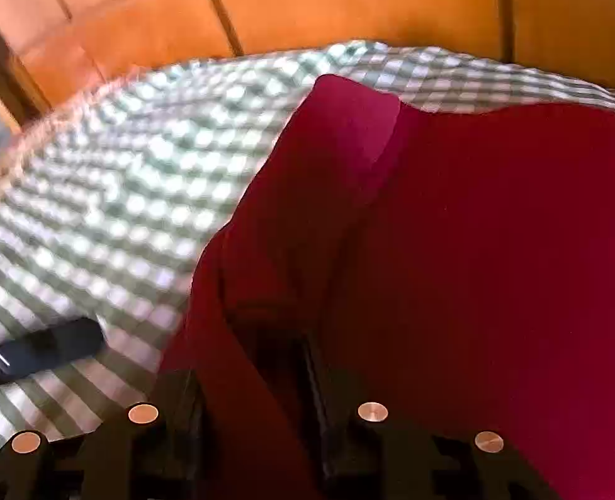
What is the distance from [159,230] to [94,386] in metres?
0.144

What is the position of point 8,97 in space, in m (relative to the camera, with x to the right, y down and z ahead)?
(-1.102, -0.586, 1.059)

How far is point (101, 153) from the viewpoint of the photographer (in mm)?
421

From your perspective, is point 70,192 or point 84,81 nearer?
point 70,192

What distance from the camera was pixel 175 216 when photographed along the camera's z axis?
0.320 metres

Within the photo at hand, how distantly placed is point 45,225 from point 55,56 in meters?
0.632

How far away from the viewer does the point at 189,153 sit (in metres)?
0.361

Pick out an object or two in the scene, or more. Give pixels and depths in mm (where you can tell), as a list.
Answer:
- green-and-white checked bedspread (131,203): 344 mm
- dark red small garment (477,279)

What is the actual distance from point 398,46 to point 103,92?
19.22 inches

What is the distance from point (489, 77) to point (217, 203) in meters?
0.287

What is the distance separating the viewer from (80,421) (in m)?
0.210

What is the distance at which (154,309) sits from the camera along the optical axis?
0.261m

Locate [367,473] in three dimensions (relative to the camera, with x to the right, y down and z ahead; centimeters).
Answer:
(1.2, 4.0, 6.1)

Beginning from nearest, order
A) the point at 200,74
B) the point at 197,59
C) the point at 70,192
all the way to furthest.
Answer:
1. the point at 70,192
2. the point at 200,74
3. the point at 197,59

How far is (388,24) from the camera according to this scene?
40.8 centimetres

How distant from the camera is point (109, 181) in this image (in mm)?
365

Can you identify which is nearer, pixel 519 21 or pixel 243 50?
pixel 519 21

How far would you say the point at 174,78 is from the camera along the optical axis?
516 millimetres
